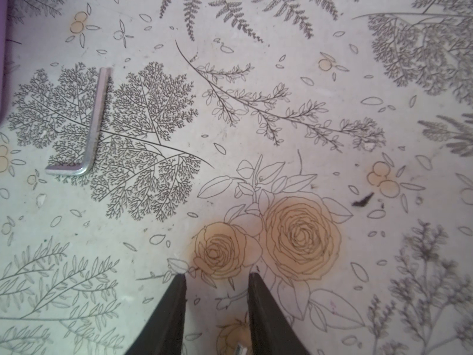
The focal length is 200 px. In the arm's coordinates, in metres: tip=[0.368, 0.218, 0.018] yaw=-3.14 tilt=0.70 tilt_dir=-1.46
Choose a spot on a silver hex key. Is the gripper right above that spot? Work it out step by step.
Silver hex key: at (92, 128)
Where the gripper would land: (215, 282)
Offset right in the image ≈ -0.072 m
Offset up in the image ≈ 0.078 m
Image right, in the arm's axes = (cos(yaw), sin(yaw)) = (cos(-3.14), sin(-3.14)) = (-1.000, -0.002)
Image up, in the arm's axes = (-sin(yaw), cos(yaw)) = (0.002, -1.000)
Move = offset right * image right + offset up * image up = -0.072 * (-1.000, -0.002) + 0.078 * (0.002, -1.000) = (0.072, -0.078) m
New position = tip + move = (0.368, 0.218) + (0.072, -0.078) = (0.440, 0.140) m
Distance to move = sqrt(0.072^2 + (-0.078)^2) = 0.106 m
Lined up (within 0.02 m)? 0.106 >= 0.02, so no
